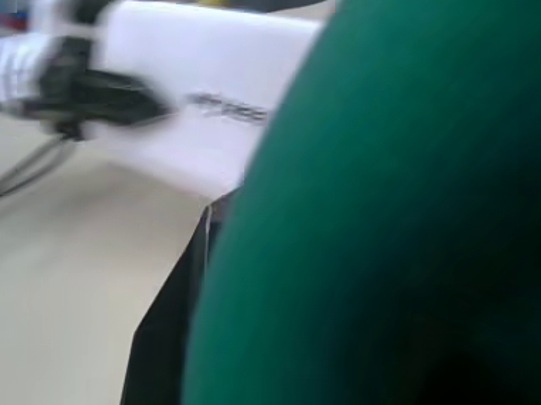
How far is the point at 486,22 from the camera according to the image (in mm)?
48

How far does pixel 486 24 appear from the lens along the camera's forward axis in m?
0.048

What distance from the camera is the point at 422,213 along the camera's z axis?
0.170ft

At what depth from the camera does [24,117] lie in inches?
13.31

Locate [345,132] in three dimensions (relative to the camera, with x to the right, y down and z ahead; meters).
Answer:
(0.007, -0.006, 0.051)

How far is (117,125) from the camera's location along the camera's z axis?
0.312 meters

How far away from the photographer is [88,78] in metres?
0.310

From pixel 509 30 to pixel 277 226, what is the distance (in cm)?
2.6

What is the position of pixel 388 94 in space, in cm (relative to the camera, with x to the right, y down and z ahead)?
(1.0, -1.0, 5.0)

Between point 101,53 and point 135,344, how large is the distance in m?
0.277

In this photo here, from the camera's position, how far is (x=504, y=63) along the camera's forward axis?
0.049m

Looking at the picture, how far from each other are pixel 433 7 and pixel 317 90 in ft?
0.041

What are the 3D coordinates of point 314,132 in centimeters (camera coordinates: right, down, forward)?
(0.4, -0.6, 5.2)

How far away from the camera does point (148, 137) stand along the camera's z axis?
0.303 metres

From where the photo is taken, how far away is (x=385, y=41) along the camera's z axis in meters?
0.051
